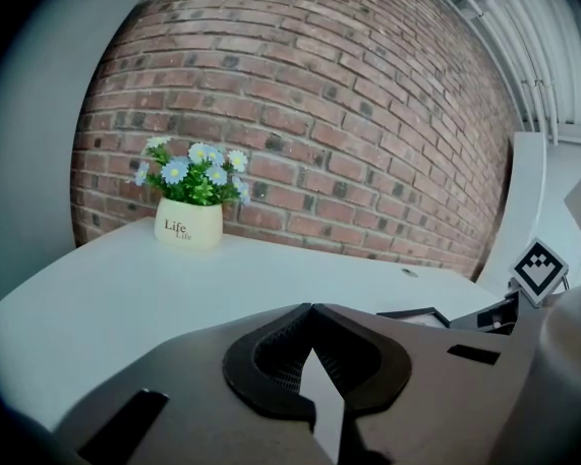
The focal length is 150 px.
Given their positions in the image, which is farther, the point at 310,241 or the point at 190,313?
the point at 310,241

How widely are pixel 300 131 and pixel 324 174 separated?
116 mm

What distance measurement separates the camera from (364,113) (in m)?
0.311

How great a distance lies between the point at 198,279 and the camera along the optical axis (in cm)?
19.3

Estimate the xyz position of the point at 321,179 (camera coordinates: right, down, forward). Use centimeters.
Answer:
(7.3, -13.0, 36.0)

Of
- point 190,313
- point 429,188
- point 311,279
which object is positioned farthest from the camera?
point 429,188

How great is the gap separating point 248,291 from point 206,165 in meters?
0.187

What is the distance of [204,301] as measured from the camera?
0.163 meters

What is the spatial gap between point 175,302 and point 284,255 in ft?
0.707

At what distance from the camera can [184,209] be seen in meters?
0.219

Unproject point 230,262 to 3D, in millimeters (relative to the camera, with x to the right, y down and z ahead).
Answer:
(-101, 50, 253)

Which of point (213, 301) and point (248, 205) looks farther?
point (248, 205)

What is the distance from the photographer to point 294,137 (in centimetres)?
32.1

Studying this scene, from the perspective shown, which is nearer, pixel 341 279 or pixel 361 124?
pixel 341 279

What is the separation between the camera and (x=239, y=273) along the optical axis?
233 millimetres

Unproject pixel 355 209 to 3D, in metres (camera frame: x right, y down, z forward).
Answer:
(0.178, -0.065, 0.397)

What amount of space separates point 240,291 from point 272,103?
0.382 meters

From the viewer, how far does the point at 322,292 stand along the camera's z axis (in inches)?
9.31

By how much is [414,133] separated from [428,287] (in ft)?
1.524

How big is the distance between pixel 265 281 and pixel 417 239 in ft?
1.853

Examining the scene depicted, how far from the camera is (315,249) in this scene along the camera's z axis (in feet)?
1.374

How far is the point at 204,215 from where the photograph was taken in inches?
9.28

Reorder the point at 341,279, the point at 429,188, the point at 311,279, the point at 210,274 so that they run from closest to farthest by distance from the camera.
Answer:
the point at 210,274 → the point at 311,279 → the point at 341,279 → the point at 429,188
